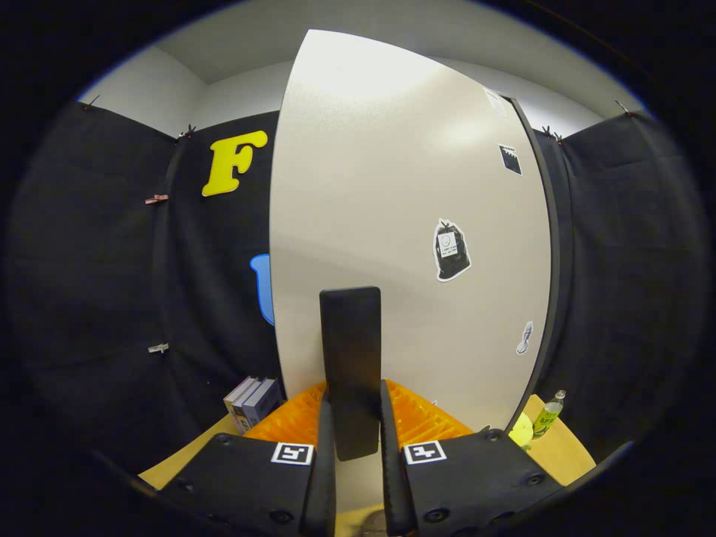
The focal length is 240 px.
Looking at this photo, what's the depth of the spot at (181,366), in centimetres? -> About 72.0 centimetres
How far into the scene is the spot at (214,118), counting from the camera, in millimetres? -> About 840 millimetres
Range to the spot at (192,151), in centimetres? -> About 80.5 centimetres
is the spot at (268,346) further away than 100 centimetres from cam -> No
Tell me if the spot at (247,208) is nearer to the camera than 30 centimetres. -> No
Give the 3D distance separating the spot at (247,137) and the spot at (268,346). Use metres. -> About 0.952 metres
